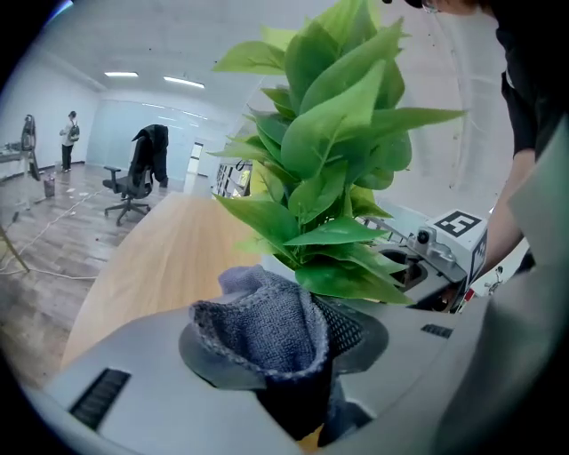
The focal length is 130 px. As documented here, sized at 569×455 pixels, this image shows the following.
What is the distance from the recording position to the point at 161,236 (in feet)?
0.692

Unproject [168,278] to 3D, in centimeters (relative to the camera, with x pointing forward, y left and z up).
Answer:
(14.6, 16.0, -7.2)

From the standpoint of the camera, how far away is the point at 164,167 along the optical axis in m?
1.259

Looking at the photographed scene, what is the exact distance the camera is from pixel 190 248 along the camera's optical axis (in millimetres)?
225

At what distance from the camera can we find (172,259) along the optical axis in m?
0.178

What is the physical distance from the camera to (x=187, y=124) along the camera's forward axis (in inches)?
130.13

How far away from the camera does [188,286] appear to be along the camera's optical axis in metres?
0.152

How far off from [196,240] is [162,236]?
0.072 metres

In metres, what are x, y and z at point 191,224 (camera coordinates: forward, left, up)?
(0.305, 0.235, 0.007)

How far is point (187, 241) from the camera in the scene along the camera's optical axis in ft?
0.781

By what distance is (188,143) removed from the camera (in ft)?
11.696

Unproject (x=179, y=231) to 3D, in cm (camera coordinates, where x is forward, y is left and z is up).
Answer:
(25.4, 23.0, -1.0)

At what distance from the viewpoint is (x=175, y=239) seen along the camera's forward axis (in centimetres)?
22.6
